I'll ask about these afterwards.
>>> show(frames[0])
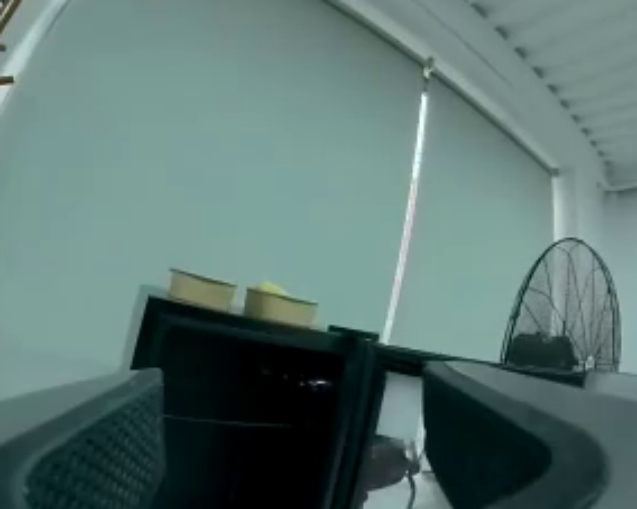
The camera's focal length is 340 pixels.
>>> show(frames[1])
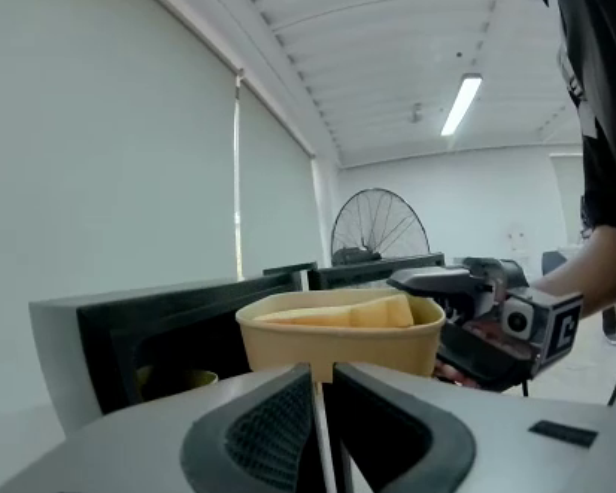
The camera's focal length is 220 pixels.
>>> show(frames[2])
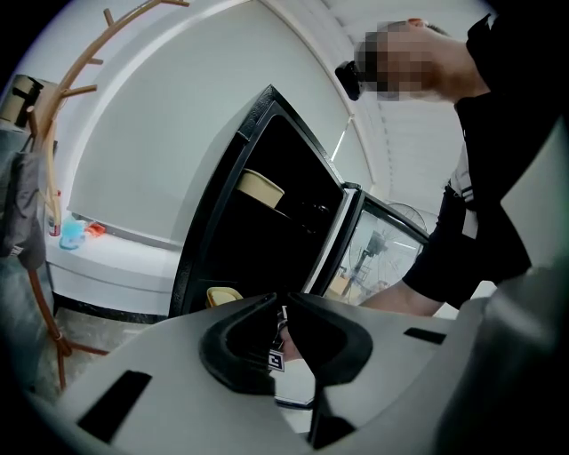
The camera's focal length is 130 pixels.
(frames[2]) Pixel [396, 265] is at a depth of 0.384 meters.
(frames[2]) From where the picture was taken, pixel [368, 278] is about 0.404 meters away.
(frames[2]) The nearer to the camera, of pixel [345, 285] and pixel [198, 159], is pixel [345, 285].
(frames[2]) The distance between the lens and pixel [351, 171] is 1.790 meters.
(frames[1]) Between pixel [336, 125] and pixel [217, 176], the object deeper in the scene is pixel [336, 125].
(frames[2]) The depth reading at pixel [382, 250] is 0.388 meters.
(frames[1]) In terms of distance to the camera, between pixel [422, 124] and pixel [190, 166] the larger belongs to pixel [422, 124].
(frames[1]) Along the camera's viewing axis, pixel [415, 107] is 2.514 meters out.
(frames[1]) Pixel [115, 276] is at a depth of 0.667 meters.
